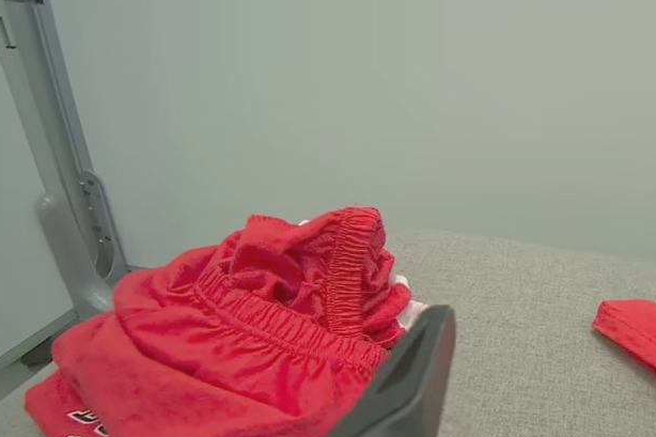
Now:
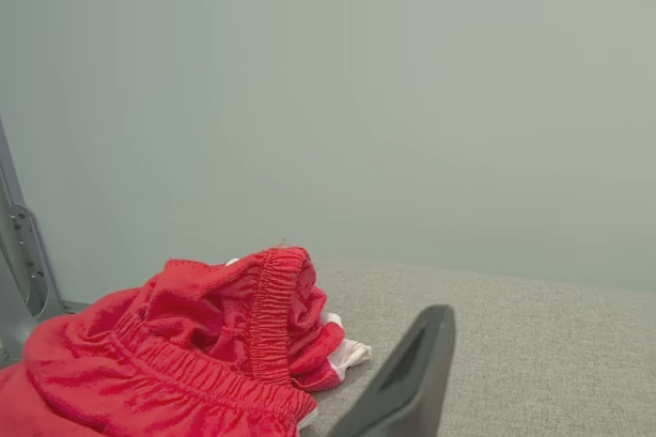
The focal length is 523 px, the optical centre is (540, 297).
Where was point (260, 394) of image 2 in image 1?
[340, 346]
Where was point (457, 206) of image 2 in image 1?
[507, 179]
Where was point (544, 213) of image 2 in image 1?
[594, 187]
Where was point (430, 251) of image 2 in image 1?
[478, 224]
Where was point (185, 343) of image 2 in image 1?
[267, 296]
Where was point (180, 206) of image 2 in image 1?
[238, 175]
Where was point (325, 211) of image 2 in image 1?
[377, 182]
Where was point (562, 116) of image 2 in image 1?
[617, 88]
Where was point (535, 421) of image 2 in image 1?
[599, 386]
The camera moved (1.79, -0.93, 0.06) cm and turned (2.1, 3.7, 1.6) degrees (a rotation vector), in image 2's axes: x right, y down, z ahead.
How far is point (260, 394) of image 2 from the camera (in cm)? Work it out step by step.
Same point in image 1: (340, 346)
Lens distortion: small
With the camera's turn undone = (340, 346) rotated by (-2.1, -3.7, -1.6) degrees = (301, 373)
Disparity in x = 301 - 260 = 41 px
Pixels from centre = 301 - 540 = -239 px
Depth = (focal length · move right - pixels from centre · move ahead) / disparity = (523 · 1.79 - (-239) · 0.06) / 41 = (936.17 - (-14.34)) / 41 = 950.51 / 41 = 23.2 cm
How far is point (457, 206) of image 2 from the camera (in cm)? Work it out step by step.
Same point in image 1: (507, 179)
Lens distortion: small
With the camera's turn undone = (507, 179) rotated by (-2.1, -3.7, -1.6) degrees = (470, 200)
Disparity in x = 470 - 457 = 13 px
Pixels from centre = 470 - 540 = -70 px
Depth = (focal length · move right - pixels from centre · move ahead) / disparity = (523 · 1.79 - (-70) · 0.06) / 13 = (936.17 - (-4.2)) / 13 = 940.37 / 13 = 72.3 cm
